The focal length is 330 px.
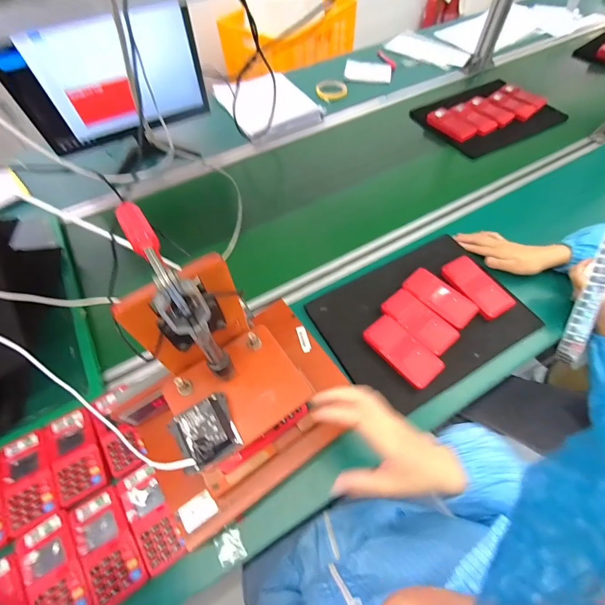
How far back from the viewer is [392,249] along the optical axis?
660mm

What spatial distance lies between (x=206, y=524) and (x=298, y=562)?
0.201 metres

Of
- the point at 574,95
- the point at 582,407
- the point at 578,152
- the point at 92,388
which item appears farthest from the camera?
the point at 574,95

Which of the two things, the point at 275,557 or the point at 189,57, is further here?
the point at 189,57

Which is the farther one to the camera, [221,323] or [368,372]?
[368,372]

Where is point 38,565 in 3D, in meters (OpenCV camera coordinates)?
(-0.316, 0.315, 0.392)

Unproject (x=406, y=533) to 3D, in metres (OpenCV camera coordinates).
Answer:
(0.105, 0.235, 0.332)

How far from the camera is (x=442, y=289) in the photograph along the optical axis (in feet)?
1.902

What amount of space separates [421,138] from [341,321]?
66.5 cm

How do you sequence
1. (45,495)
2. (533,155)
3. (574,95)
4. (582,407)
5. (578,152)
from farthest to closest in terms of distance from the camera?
1. (574,95)
2. (533,155)
3. (578,152)
4. (582,407)
5. (45,495)

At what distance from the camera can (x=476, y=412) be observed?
0.720m

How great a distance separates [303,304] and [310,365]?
15.1 cm

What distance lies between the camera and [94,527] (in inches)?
16.32

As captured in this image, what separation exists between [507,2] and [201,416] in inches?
49.71

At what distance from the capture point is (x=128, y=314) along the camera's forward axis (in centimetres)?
27.4

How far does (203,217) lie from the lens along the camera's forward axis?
23.54 inches

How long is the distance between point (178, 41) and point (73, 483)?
0.804 meters

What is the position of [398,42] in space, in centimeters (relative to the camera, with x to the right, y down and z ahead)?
(33.0, -89.9, 113.0)

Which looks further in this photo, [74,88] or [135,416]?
[74,88]

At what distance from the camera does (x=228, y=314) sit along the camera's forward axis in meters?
0.351

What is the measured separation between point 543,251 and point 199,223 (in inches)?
24.69

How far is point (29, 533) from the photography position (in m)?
0.408

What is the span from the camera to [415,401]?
1.714ft
